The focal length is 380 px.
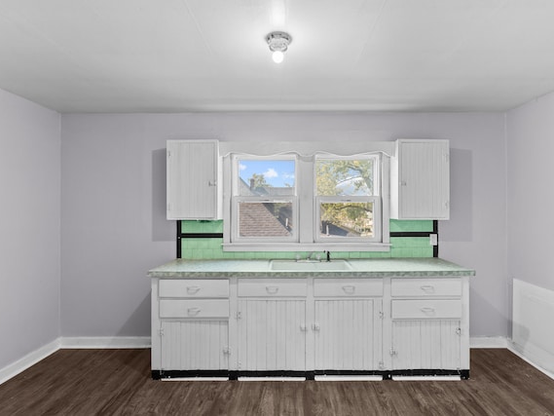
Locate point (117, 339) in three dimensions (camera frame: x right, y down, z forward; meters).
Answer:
(-1.63, 1.35, 3.96)

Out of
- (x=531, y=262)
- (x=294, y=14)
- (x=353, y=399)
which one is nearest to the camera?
(x=294, y=14)

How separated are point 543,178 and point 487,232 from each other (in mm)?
794

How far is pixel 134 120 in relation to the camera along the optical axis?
3.98 metres

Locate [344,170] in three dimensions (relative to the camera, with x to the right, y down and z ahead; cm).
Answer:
(70, -39, 396)

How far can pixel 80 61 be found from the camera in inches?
103

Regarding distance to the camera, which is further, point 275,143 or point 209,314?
point 275,143

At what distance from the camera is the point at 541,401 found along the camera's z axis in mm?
2764

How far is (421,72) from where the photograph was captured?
277 centimetres

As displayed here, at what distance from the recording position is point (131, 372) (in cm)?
337

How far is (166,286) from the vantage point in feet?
10.6

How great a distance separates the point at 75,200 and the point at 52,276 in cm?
79

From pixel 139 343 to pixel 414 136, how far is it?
3522 mm

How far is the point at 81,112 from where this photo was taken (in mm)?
3945

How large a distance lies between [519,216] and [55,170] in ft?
15.1

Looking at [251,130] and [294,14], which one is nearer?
[294,14]

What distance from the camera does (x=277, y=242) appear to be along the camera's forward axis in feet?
12.9

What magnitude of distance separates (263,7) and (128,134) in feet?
8.43

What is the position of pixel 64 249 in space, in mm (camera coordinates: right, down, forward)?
(-2180, 431, 3995)

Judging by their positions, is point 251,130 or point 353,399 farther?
point 251,130

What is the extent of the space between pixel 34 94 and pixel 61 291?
1.94 meters

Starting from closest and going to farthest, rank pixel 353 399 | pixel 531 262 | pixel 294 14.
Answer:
pixel 294 14, pixel 353 399, pixel 531 262

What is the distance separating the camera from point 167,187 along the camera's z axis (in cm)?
366
